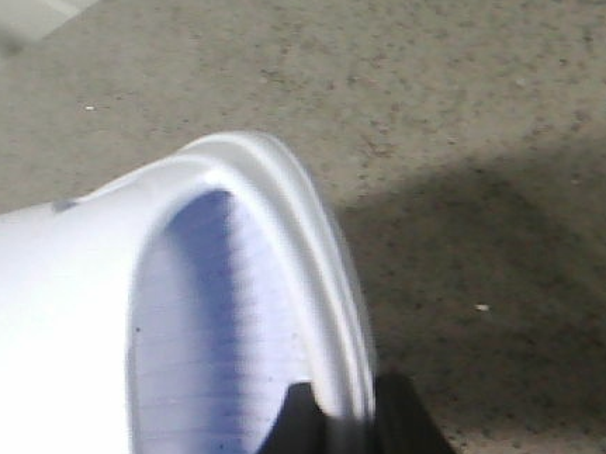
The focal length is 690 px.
- For point (433, 342) and point (47, 391), which is farther from the camera?
- point (433, 342)
- In this photo, does point (550, 332) lie less than 20 in from the point the shot was taken from? (yes/no)
- yes
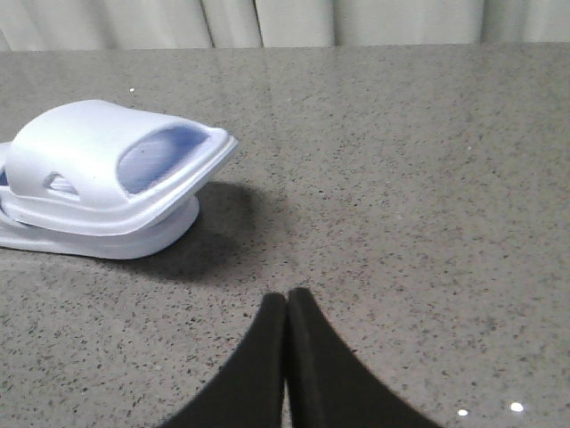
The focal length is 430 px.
- For point (121, 317) and point (28, 261), which is farther from the camera?
- point (28, 261)
- In this photo, does point (488, 121) lie less than 6 in from the point the shot was taken from? (yes/no)
- no
